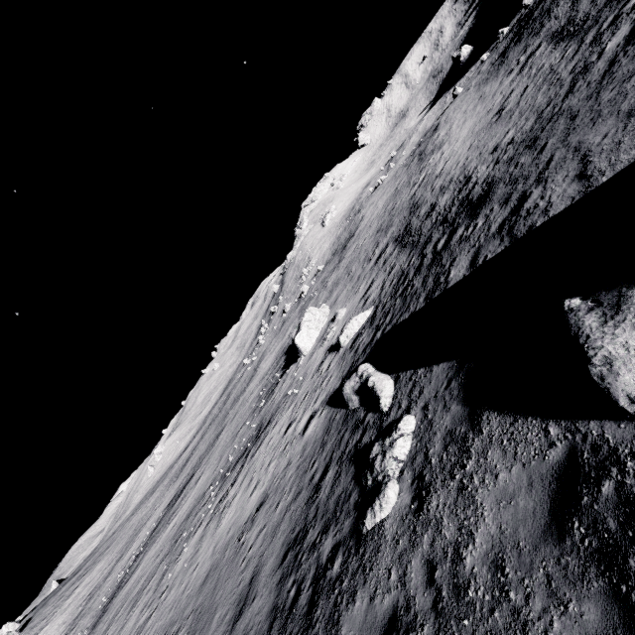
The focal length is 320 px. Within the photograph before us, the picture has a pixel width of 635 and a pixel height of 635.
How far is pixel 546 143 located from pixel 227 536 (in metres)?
23.5

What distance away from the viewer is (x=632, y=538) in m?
3.54

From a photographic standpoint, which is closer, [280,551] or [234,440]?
[280,551]

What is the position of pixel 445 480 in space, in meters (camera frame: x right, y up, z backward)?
(2.60, -3.31, -6.43)

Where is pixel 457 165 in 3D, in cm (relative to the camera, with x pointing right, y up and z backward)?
(1094, 1187, -2475)

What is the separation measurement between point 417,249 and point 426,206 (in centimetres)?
770

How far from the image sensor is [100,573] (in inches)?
1960

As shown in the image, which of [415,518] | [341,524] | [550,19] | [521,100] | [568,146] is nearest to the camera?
[415,518]

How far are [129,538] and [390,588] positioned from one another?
63.7 meters

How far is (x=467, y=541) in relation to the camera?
528 centimetres

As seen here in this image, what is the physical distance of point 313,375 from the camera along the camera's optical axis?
74.1 ft

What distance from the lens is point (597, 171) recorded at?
8.14 metres

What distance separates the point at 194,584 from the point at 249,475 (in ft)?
18.9

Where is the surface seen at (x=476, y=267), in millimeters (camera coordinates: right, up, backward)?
(5505, 1732, -10977)

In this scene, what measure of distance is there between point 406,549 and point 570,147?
12.7 meters

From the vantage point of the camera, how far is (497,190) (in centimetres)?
1398

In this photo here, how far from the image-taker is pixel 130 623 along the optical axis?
21531 mm

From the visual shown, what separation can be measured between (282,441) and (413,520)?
13.8 metres

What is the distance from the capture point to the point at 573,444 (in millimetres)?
4672

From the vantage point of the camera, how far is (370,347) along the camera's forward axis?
16.0 metres

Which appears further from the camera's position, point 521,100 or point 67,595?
point 67,595

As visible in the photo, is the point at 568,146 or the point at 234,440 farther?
the point at 234,440

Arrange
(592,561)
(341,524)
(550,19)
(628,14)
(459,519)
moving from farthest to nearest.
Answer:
(550,19)
(628,14)
(341,524)
(459,519)
(592,561)
